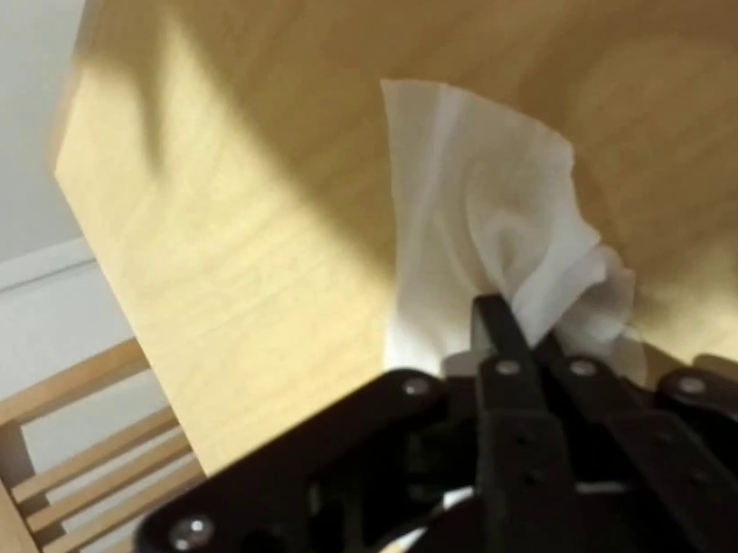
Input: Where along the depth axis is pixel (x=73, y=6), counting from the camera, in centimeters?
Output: Approximately 146 centimeters.
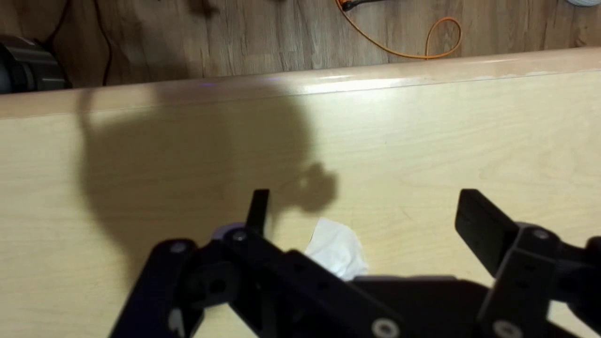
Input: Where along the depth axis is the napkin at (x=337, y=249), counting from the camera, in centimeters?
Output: Approximately 42 centimeters.
